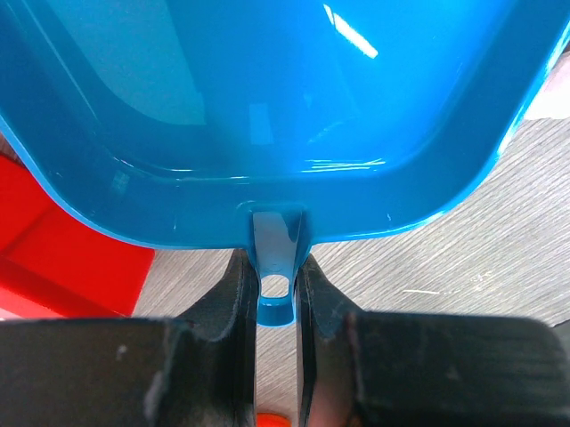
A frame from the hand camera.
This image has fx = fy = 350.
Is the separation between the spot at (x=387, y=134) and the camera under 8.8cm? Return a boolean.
false
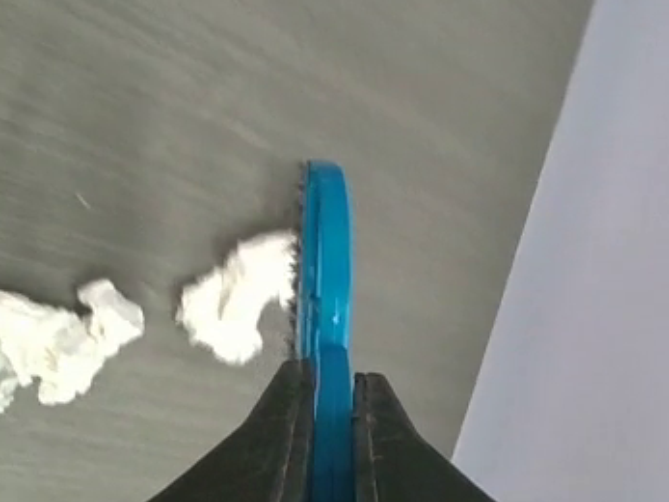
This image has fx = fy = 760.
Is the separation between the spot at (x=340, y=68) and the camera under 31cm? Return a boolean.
false
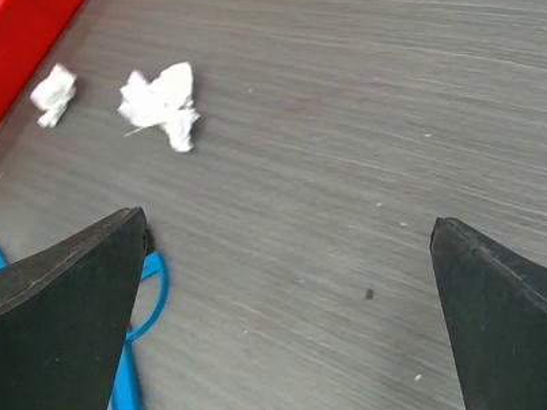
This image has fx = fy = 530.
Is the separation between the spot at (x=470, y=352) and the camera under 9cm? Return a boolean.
false
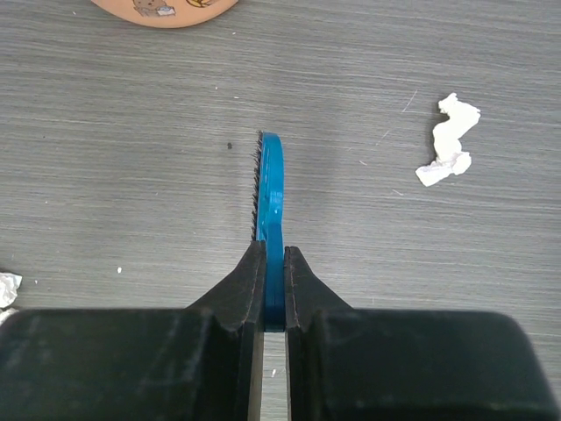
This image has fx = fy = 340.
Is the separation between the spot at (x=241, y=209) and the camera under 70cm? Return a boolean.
true
